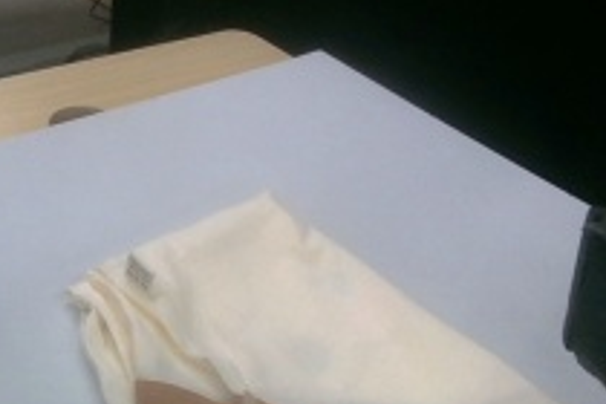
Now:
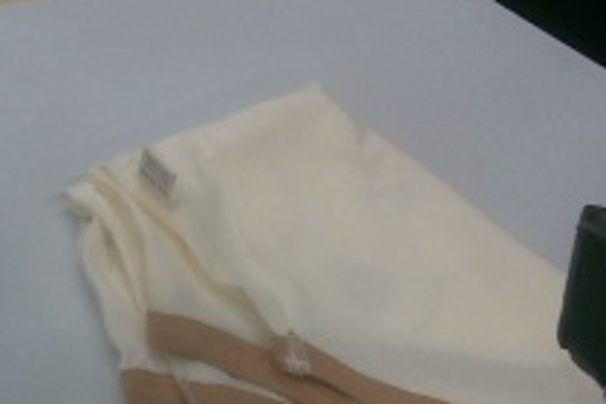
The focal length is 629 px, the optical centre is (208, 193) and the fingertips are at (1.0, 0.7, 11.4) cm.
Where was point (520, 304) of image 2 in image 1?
[431, 365]
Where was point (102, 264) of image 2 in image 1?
[99, 345]
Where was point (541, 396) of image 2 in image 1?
out of view
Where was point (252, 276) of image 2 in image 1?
[217, 349]
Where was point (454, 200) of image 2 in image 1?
[380, 283]
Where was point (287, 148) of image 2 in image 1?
[243, 246]
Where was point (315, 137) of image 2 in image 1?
[267, 235]
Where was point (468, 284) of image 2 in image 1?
[391, 350]
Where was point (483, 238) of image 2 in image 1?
[403, 313]
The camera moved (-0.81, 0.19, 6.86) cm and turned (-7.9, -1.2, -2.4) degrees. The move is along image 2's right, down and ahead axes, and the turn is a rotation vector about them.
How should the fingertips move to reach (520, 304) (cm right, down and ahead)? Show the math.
In image 1: (431, 365)
Lens distortion: small
With the camera's turn undone = (431, 365) rotated by (7.9, 1.2, 2.4) degrees = (434, 285)
Shift in x = 434 − 520 = -86 px
Pixels from centre = 434 − 208 = 226 px
Depth = (focal length × move right − pixels from centre × move ahead) / shift = (629 × (-0.81) − 226 × 6.86) / (-86) = (-509.49 − 1550.36) / (-86) = -2059.85 / (-86) = 24.0 cm
Right of the camera = (x − centre x) × depth / focal length = (520 − 208) × 24.0 / 629 = 11.9 cm
Down from the camera = (y − centre y) × depth / focal length = (304 − 193) × 24.0 / 629 = 4.2 cm
From the fingertips = (right, down, depth) − fingertips = (11.9, 4.2, 24.0) − (1.0, 0.7, 11.4) = (10.9, 3.5, 12.6) cm
Between the fingers? no
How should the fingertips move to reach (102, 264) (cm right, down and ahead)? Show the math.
In image 1: (99, 345)
Lens distortion: small
With the camera's turn undone = (99, 345) rotated by (7.9, 1.2, 2.4) degrees = (111, 251)
Shift in y = 251 − 264 = -13 px
Pixels from centre = 251 − 193 = 58 px
Depth = (focal length × move down − pixels from centre × move ahead) / shift = (629 × 0.19 − 58 × 6.86) / (-13) = (119.51 − 397.88) / (-13) = -278.37 / (-13) = 21.4 cm
Right of the camera = (x − centre x) × depth / focal length = (102 − 208) × 21.4 / 629 = -3.6 cm
Down from the camera = (y − centre y) × depth / focal length = (264 − 193) × 21.4 / 629 = 2.4 cm
From the fingertips = (right, down, depth) − fingertips = (-3.6, 2.4, 21.4) − (1.0, 0.7, 11.4) = (-4.6, 1.7, 10.0) cm
Between the fingers? no
